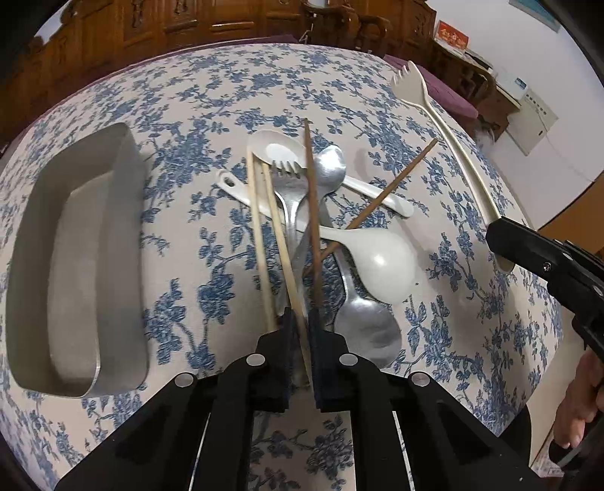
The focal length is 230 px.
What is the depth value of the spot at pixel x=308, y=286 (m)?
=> 0.152 m.
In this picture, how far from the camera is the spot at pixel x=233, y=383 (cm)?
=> 6.6 cm.
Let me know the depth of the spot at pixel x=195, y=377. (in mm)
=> 67 mm.
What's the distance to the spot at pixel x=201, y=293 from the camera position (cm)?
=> 14.1 cm.
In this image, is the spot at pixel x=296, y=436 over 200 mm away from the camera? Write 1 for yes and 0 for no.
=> 0
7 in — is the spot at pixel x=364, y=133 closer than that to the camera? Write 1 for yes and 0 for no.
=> 0
